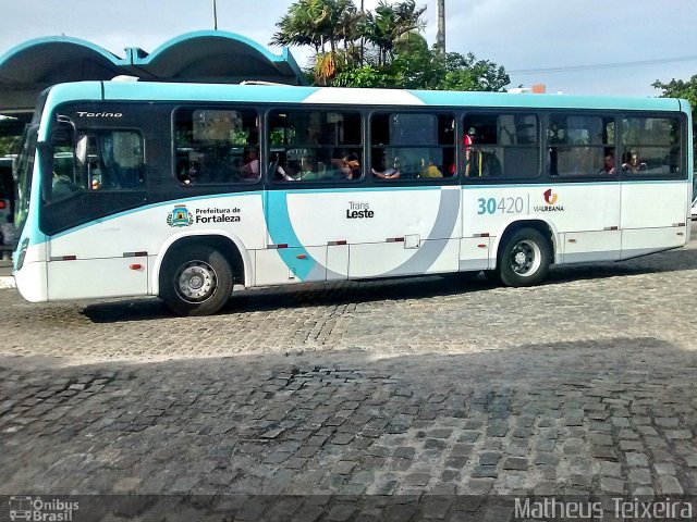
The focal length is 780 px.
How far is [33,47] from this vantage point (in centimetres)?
1592

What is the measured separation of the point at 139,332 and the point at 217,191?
219cm

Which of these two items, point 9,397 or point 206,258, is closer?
point 9,397

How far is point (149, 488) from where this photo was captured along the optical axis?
467cm

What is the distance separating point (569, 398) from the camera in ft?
20.2

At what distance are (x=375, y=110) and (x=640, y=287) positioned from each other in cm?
514

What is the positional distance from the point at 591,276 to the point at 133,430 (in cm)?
1051

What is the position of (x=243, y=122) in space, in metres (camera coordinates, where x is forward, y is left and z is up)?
(10.80, 1.45, 1.92)

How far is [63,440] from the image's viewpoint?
218 inches

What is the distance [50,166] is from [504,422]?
6.97 m

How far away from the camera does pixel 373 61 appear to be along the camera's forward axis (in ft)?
78.2

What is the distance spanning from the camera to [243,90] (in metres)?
10.9

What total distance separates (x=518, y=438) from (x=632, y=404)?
1.23m

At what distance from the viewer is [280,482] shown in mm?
4742

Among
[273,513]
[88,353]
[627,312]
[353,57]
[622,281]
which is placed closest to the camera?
[273,513]

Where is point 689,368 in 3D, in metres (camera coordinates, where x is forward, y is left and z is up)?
(7.18, -3.14, -0.99)

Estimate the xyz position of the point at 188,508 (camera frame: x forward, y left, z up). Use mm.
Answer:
(4402, 900, -1398)

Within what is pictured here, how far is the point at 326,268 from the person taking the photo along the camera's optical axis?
11328 mm

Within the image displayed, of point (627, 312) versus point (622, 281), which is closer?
point (627, 312)

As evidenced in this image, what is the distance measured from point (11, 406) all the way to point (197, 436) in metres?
1.96

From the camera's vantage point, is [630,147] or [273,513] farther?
[630,147]

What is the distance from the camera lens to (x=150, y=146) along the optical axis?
1035 cm

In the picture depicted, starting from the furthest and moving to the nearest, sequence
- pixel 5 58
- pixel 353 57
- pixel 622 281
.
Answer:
1. pixel 353 57
2. pixel 5 58
3. pixel 622 281
